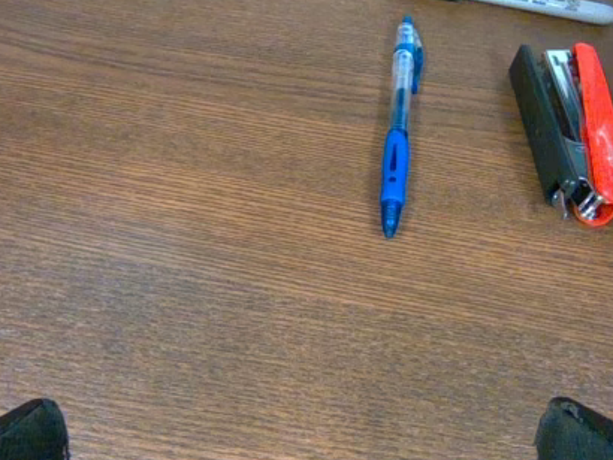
The red-and-black stapler at 561,85 would fall on which page of a book spread, right or left, if the image is printed as-is?
right

If the red-and-black stapler at 561,85 were knocked directly away from the blue pen at 407,54, would it slide toward the right or left edge of the picture?
right

If this photo were cut into a left photo and a right photo, which one, right or left, would the blue pen at 407,54 mostly be missing from?
left

